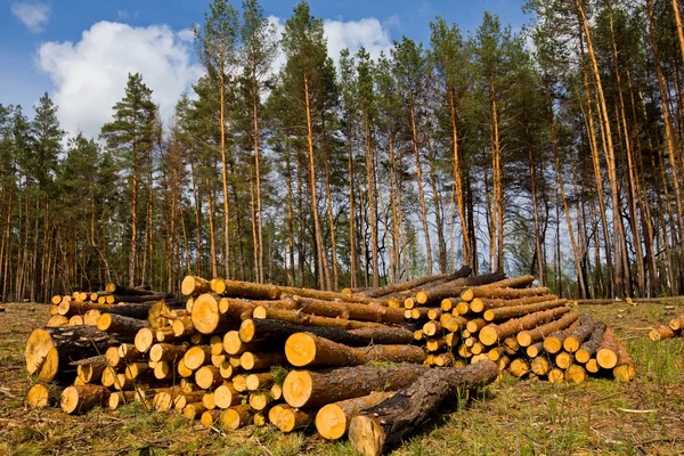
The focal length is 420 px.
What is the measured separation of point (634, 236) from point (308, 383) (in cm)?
1873

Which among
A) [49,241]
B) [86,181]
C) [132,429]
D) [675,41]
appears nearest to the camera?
[132,429]

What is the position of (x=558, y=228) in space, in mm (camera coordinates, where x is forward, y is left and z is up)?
(29688, -15388, -41)

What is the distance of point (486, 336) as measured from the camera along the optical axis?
6973 mm

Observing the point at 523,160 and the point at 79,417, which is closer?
the point at 79,417

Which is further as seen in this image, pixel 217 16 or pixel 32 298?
pixel 32 298

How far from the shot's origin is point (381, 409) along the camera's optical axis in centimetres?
386

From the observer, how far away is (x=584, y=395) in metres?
5.48

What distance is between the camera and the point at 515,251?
31.4m

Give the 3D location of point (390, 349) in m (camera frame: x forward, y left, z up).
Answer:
(6.16, -0.72, -1.80)

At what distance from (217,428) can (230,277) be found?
63.1ft

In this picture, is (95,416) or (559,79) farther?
(559,79)

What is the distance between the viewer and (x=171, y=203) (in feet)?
92.0

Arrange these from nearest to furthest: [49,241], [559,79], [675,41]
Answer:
[675,41]
[559,79]
[49,241]

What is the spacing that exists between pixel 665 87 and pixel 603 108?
3.60 metres

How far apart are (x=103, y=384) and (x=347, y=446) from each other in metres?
3.52

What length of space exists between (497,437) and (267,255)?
39.2 m

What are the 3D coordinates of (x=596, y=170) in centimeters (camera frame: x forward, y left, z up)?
(1723, -1054, 238)

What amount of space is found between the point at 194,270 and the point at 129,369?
32.1 meters

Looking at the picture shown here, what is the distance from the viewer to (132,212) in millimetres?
23906

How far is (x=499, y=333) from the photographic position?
273 inches

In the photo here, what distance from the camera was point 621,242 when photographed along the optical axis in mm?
15883

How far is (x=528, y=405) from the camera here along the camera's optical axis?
5.16 metres
